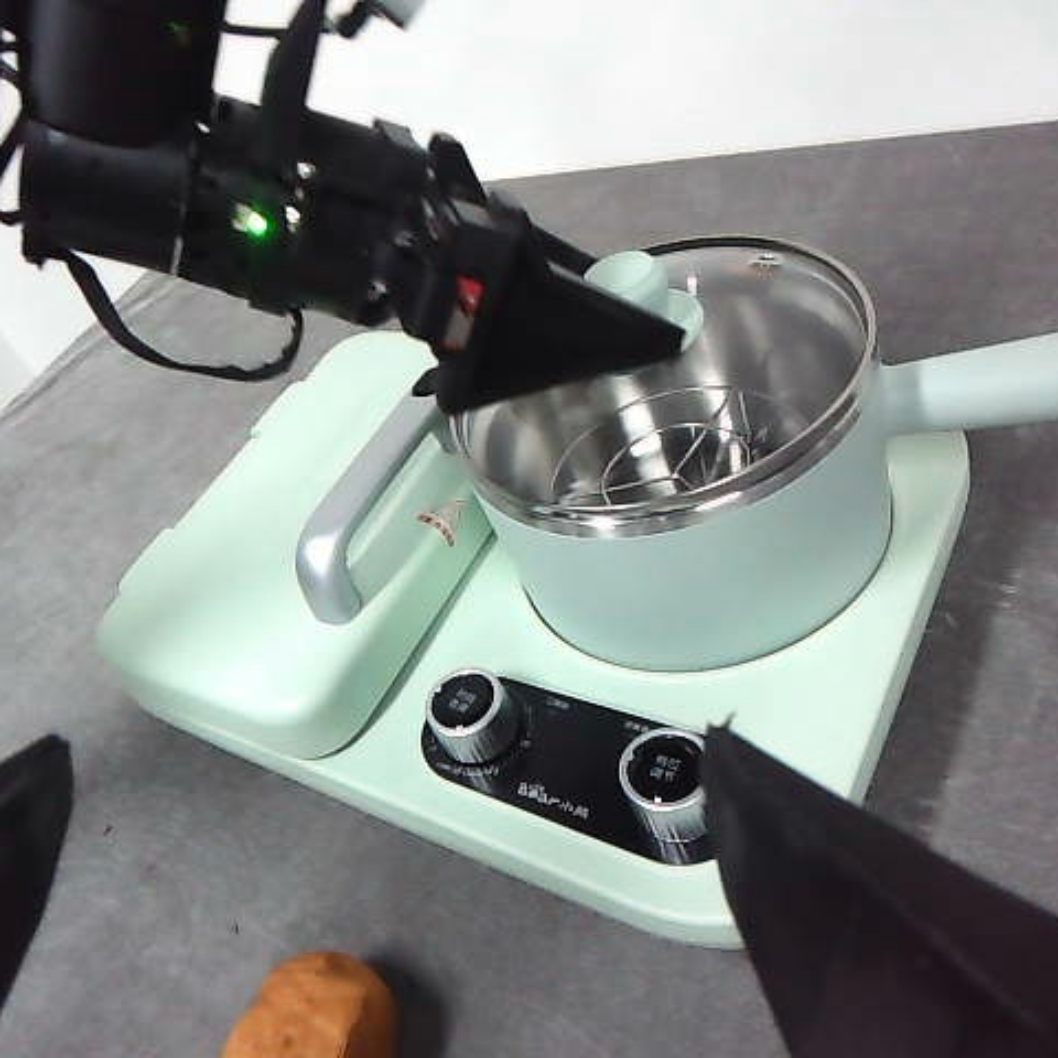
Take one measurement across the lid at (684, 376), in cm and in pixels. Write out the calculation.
True span ~ 15.2 cm
Edge pixels: (466, 457), (871, 308)
Apparent span = sqrt((871 - 466)**2 + (457 - 308)**2) = 432 px
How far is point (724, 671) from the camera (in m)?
0.38
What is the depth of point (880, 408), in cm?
34.5
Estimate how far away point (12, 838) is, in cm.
10.5
